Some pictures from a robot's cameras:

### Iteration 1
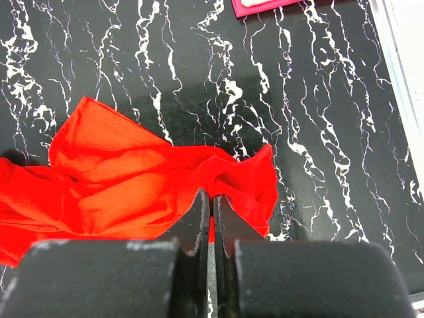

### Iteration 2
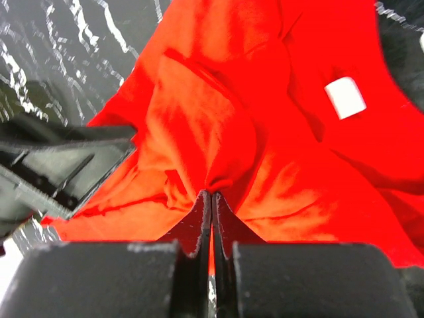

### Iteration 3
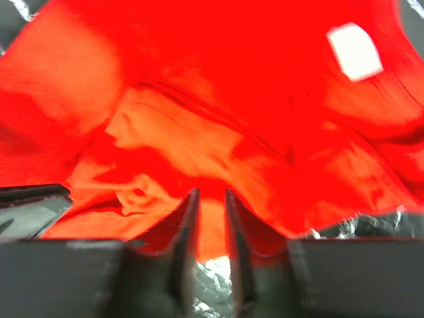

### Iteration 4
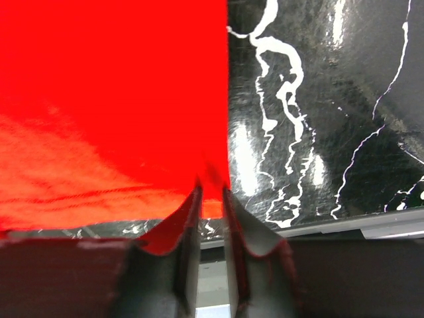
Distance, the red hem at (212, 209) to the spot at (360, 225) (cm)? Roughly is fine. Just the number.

12

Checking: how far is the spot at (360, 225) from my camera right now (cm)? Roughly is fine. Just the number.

20

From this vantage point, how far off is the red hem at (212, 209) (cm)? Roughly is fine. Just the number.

17

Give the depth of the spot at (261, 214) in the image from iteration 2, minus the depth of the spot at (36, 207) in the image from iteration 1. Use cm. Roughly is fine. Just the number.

-11

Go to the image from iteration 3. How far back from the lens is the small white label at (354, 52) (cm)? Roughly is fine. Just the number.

15

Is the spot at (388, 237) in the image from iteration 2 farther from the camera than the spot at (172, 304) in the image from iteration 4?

yes

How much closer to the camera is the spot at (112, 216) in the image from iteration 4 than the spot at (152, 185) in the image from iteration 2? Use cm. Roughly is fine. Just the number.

16

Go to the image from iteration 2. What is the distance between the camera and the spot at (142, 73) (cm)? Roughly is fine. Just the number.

26

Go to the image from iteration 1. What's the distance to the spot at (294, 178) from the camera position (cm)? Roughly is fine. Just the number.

41

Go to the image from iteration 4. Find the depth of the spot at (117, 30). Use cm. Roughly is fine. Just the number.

9

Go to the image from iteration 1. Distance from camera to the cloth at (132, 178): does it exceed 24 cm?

yes

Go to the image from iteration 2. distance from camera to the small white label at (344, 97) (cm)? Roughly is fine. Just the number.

17

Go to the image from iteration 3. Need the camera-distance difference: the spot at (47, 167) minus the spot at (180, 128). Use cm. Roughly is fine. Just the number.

4

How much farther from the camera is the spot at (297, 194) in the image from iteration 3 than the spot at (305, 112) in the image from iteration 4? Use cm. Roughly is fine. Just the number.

8

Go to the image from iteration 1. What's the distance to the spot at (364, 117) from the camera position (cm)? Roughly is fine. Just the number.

42

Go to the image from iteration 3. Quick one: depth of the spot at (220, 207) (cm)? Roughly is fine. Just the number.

23

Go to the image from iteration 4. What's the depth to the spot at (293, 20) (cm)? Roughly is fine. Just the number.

9

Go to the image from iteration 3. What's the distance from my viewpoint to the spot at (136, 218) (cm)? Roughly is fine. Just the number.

25

